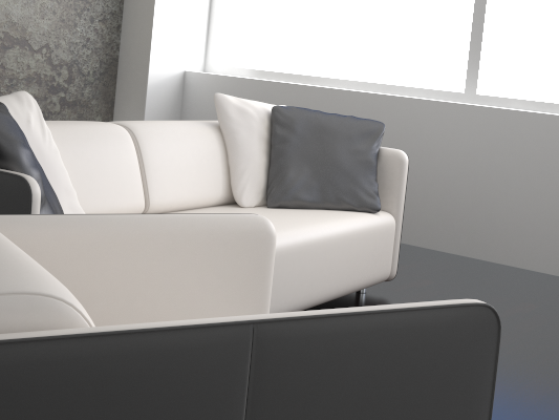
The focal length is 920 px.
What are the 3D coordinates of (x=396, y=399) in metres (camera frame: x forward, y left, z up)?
(1.40, -0.18, -0.28)

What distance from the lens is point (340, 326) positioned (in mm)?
1327

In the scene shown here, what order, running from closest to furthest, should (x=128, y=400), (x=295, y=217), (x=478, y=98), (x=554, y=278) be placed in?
(x=128, y=400), (x=295, y=217), (x=554, y=278), (x=478, y=98)

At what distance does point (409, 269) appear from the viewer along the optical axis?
4822mm

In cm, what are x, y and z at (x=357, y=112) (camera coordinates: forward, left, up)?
(564, -48, 60)

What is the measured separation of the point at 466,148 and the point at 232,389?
13.7 ft

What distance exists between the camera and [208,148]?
12.9 ft

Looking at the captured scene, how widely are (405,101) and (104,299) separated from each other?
3.80 meters

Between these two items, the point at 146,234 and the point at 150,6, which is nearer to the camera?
the point at 146,234

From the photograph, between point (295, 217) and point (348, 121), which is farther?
point (348, 121)

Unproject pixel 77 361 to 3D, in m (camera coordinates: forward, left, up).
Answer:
(1.13, 0.24, -0.18)

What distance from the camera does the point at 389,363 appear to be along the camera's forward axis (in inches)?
54.4

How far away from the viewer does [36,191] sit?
2.33 meters

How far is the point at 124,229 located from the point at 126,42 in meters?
4.53

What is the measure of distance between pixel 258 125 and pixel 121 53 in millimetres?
2457

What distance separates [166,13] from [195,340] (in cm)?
519

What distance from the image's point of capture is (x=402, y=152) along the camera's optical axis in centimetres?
417

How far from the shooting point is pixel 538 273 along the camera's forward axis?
5016mm

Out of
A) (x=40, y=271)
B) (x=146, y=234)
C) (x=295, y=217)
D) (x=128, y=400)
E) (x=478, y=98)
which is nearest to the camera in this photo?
(x=128, y=400)

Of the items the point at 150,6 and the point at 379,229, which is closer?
the point at 379,229

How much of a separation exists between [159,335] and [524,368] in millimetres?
2427

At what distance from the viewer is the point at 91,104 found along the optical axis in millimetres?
6144

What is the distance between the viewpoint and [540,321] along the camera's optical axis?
401 centimetres
